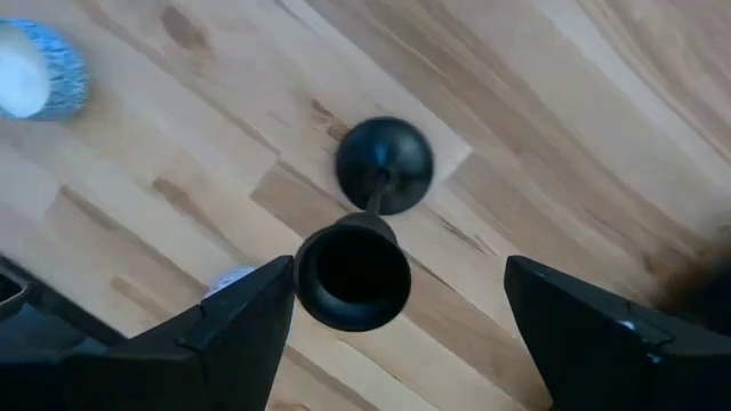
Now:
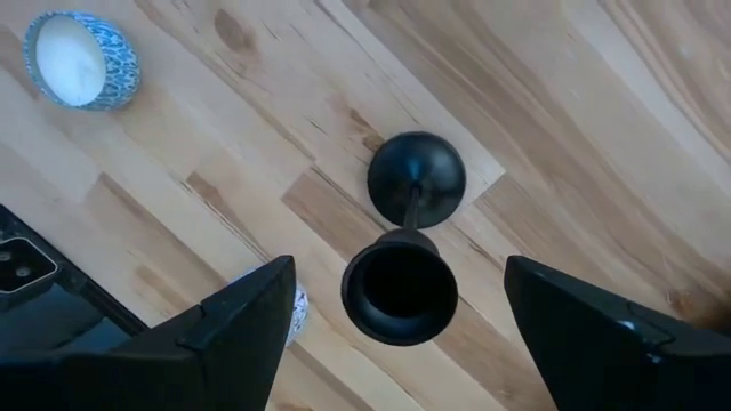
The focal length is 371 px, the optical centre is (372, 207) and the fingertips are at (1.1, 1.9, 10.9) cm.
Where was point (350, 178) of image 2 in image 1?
[318, 169]
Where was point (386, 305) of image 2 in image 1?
[341, 291]
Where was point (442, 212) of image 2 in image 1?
[412, 196]
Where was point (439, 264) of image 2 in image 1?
[389, 245]
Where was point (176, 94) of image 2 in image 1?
[131, 98]
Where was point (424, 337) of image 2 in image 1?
[381, 321]
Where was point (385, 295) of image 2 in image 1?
[339, 281]
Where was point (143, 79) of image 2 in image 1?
[93, 85]
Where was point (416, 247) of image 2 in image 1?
[365, 229]
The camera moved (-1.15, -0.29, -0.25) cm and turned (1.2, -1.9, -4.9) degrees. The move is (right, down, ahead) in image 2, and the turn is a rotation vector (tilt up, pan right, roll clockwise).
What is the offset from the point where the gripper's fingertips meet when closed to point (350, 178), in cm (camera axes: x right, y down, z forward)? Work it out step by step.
In image 1: (318, 169)
Lens distortion: small
Without the rotation = (318, 169) rotated by (-1.2, 1.9, 4.9) degrees = (334, 173)
Shift in x = 334 - 350 = -16 px
Pixels from centre = 334 - 372 = -38 px
Depth = (focal length * move right - pixels from centre * move ahead) / shift = (371 * (-1.15) - (-38) * (-0.25)) / (-16) = (-426.65 - 9.5) / (-16) = -436.15 / (-16) = 27.3 cm
Right of the camera = (x - centre x) * depth / focal length = (350 - 372) * 27.3 / 371 = -1.6 cm
Down from the camera = (y - centre y) * depth / focal length = (178 - 207) * 27.3 / 371 = -2.1 cm
Offset = (right, down, depth) - fingertips = (-1.6, -2.1, 27.3) - (1.1, 1.9, 10.9) = (-2.7, -4.0, 16.4) cm
Is that point where the fingertips would close? no
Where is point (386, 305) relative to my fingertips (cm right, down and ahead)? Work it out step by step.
In image 1: (341, 291)
Lens distortion: small
Without the rotation = (341, 291) rotated by (-1.2, 1.9, 4.9) degrees = (346, 297)
Shift in x = 346 - 386 = -40 px
Pixels from centre = 346 - 372 = -26 px
Depth = (focal length * move right - pixels from centre * move ahead) / shift = (371 * (-1.15) - (-26) * (-0.25)) / (-40) = (-426.65 - 6.5) / (-40) = -433.15 / (-40) = 10.8 cm
Right of the camera = (x - centre x) * depth / focal length = (386 - 372) * 10.8 / 371 = 0.4 cm
Down from the camera = (y - centre y) * depth / focal length = (305 - 207) * 10.8 / 371 = 2.9 cm
Offset = (right, down, depth) - fingertips = (0.4, 2.9, 10.8) - (1.1, 1.9, 10.9) = (-0.7, 1.0, -0.1) cm
Is that point where the fingertips would close? yes
